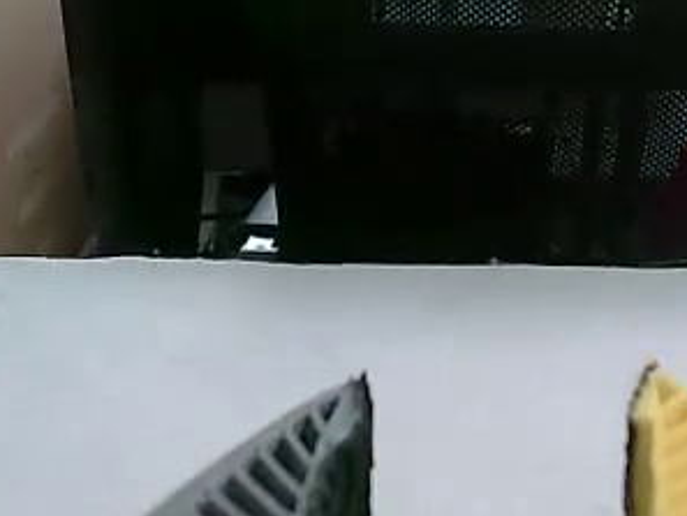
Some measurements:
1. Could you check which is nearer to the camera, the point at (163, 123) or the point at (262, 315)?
The point at (262, 315), it seems.
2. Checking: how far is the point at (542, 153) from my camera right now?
Roughly 62.2 cm from the viewpoint.
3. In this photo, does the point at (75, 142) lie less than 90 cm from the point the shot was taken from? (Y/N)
N
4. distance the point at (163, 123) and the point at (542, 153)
Around 126.5 cm, point to point.
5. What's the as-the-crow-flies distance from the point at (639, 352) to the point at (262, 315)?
It's about 15.8 cm.
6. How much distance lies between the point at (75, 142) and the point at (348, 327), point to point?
~107.0 cm
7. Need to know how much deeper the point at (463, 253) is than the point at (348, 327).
Just about 24.6 cm.
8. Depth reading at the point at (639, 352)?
About 41.8 cm from the camera.
